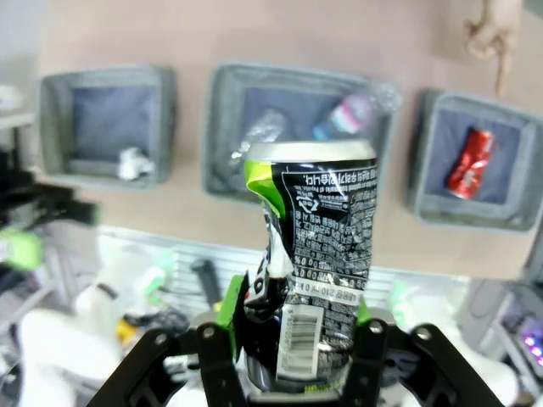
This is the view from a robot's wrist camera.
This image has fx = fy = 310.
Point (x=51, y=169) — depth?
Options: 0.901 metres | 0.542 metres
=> 0.542 metres
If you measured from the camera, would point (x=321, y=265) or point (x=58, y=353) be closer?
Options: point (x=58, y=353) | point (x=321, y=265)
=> point (x=321, y=265)
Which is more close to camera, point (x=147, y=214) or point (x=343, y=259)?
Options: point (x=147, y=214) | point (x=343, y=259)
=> point (x=343, y=259)
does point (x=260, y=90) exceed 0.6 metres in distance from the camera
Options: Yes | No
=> No
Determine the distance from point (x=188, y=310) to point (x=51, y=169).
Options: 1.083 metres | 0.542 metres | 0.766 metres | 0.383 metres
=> 0.542 metres
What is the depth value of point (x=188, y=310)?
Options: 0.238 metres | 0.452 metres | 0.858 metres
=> 0.858 metres
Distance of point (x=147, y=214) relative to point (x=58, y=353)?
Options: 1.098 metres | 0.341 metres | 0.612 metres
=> 0.341 metres
